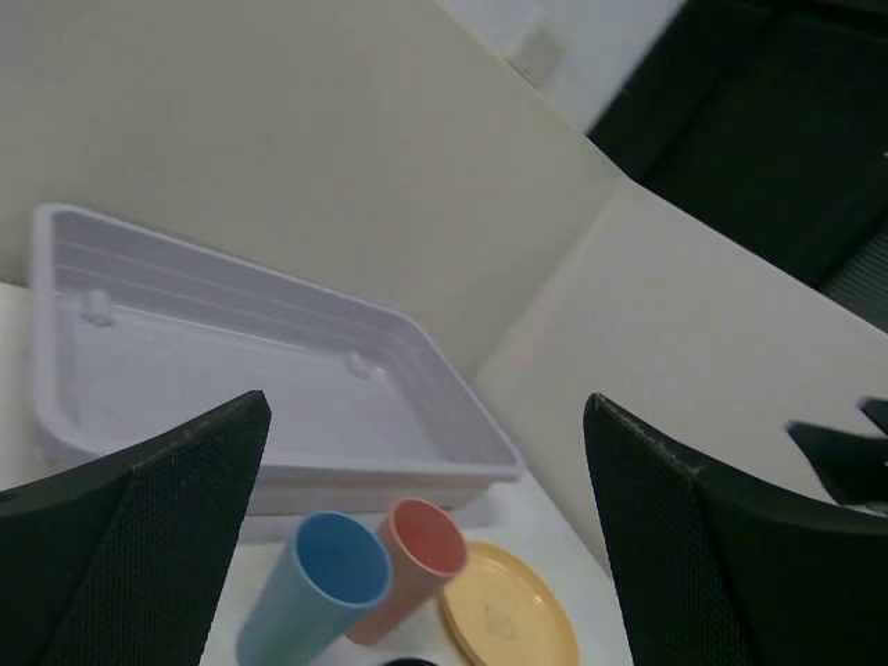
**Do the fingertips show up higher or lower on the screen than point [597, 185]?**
Lower.

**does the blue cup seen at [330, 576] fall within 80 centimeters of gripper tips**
Yes.

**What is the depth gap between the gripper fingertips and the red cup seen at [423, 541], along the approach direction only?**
4.2 inches.

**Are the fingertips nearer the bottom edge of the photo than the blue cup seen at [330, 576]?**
No.

